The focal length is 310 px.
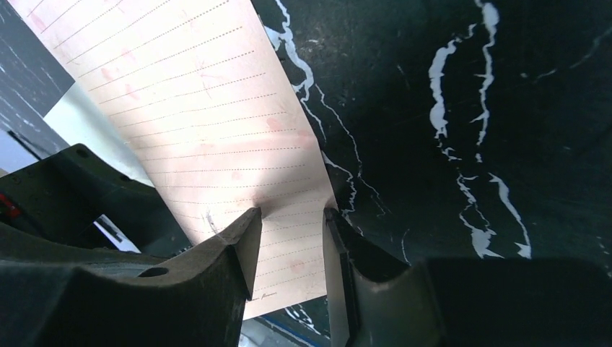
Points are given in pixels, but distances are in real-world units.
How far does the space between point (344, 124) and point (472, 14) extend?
50 mm

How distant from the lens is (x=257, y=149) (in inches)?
5.34

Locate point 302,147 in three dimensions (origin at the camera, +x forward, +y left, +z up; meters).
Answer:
(0.125, 0.002, 0.012)

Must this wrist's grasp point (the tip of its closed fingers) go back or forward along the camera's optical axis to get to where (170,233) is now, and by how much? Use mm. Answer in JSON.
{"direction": "forward", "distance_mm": 76}

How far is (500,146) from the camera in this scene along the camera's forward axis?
0.268 feet

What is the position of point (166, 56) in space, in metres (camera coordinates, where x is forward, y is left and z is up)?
(0.124, 0.056, 0.048)

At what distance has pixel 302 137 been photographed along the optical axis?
12.1cm

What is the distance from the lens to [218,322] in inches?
3.02

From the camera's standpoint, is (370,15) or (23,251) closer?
(370,15)

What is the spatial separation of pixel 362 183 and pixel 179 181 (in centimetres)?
10.8

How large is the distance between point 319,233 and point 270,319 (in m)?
0.34

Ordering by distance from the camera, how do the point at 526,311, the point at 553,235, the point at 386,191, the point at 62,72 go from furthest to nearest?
the point at 62,72, the point at 386,191, the point at 553,235, the point at 526,311

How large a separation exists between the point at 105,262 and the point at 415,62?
163 mm

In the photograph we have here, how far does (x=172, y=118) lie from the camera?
14.9 centimetres

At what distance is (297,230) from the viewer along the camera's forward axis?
0.16 m

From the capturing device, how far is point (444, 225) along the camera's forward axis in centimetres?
11.4

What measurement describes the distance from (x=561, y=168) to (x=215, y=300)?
0.299 ft

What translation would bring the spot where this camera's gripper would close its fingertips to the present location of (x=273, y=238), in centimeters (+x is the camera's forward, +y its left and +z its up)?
(2.2, 1.0, -1.6)

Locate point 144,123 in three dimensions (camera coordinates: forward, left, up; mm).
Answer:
(161, 84, 27)

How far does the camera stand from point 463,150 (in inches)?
3.48

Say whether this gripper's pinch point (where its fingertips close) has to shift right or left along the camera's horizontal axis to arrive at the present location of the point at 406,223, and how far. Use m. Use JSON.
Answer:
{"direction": "right", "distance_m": 0.048}

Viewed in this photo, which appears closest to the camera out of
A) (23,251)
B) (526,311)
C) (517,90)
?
(526,311)

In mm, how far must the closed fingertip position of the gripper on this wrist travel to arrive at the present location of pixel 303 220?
11

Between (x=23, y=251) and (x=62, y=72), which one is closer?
(x=23, y=251)

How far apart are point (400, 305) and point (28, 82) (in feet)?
1.15

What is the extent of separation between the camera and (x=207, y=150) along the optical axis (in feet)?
0.49

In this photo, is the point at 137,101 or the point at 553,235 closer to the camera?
the point at 553,235
